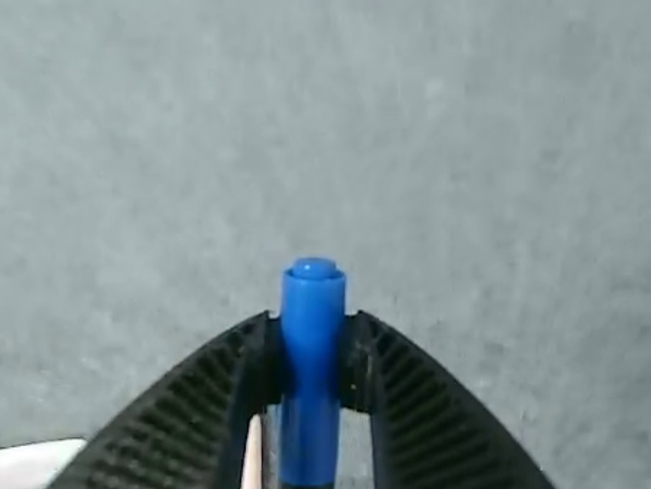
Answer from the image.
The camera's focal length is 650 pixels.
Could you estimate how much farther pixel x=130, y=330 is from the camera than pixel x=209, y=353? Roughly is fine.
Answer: About 17 centimetres further away.
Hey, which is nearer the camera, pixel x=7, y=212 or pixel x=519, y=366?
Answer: That's pixel x=519, y=366.
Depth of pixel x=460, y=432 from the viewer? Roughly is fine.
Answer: The depth is 10 centimetres.
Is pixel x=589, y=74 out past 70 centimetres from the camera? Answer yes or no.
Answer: No.
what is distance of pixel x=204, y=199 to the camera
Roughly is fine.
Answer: I'd say 29 centimetres.
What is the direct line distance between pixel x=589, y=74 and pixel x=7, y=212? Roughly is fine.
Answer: About 27 centimetres.
